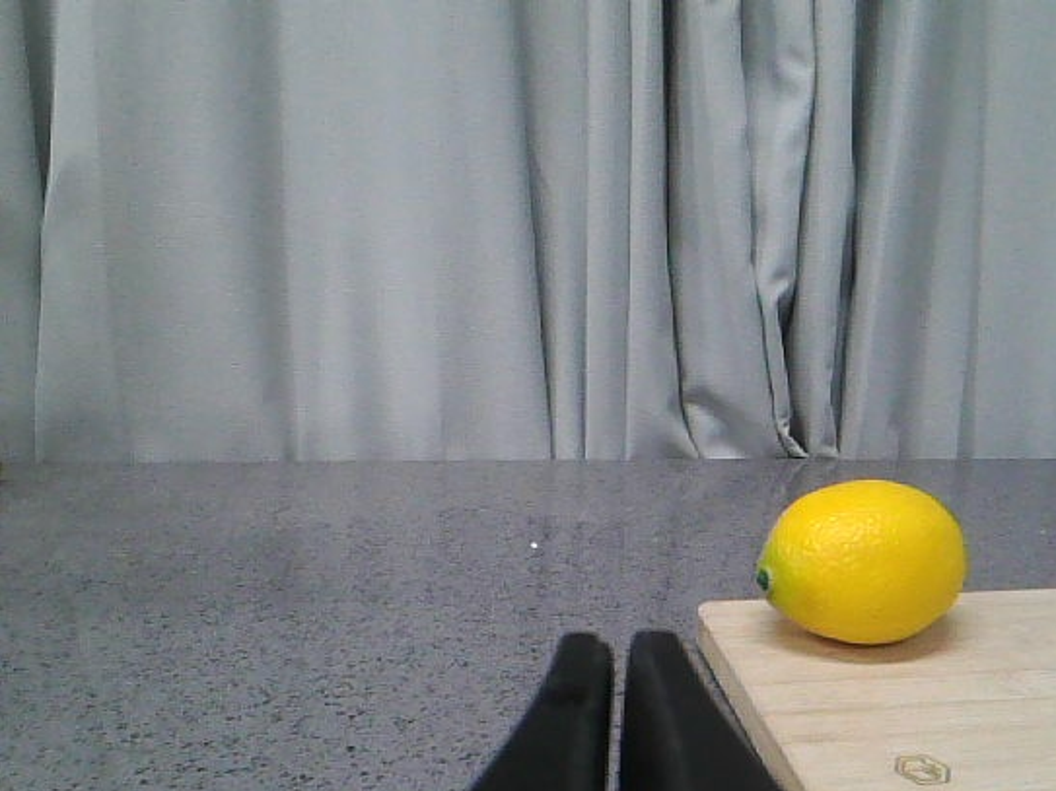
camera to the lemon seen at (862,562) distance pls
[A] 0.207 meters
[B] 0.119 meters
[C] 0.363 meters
[C]
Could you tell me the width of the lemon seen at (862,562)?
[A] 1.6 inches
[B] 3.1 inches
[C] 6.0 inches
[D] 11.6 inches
[B]
